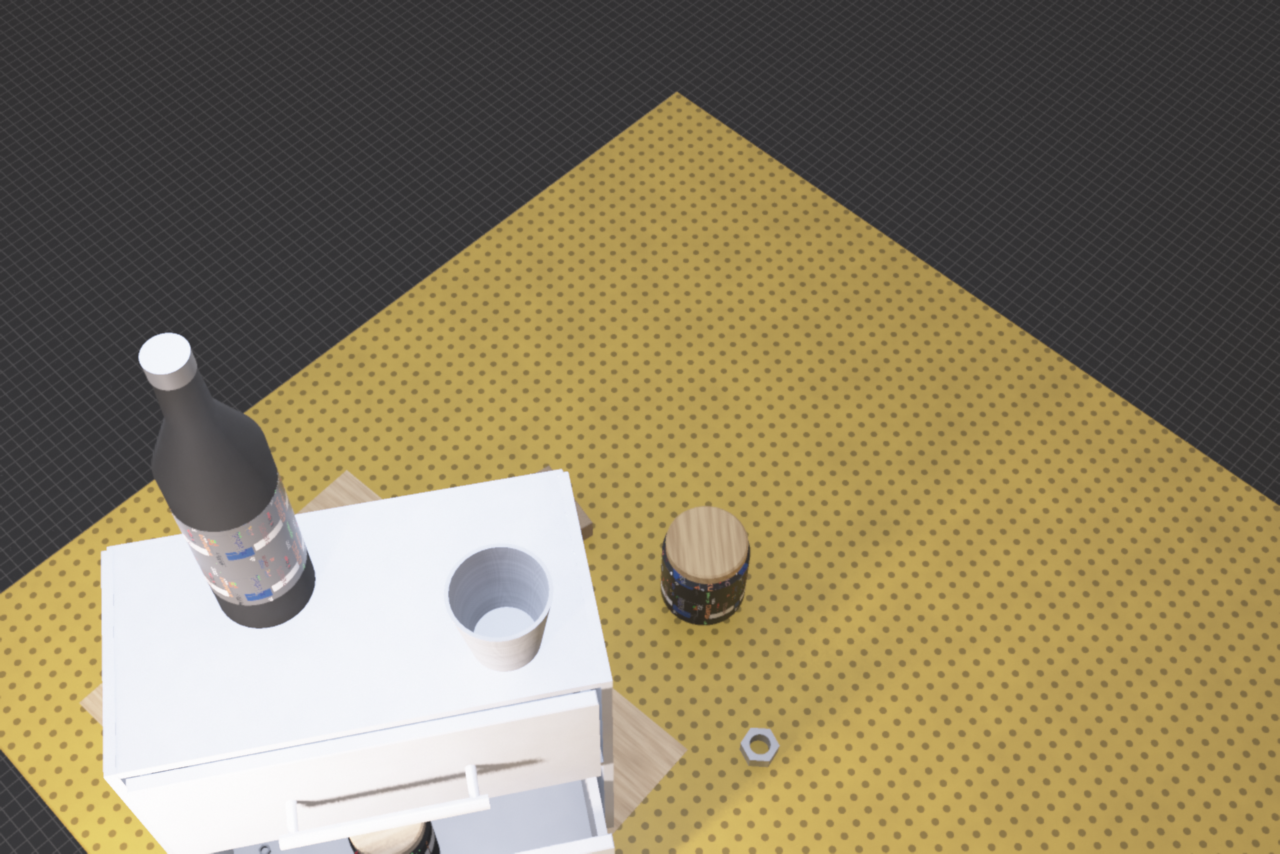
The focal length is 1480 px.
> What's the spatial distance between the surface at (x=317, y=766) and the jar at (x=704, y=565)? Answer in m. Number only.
0.46
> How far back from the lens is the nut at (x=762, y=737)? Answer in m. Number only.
1.42
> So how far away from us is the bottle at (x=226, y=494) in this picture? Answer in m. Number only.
0.96
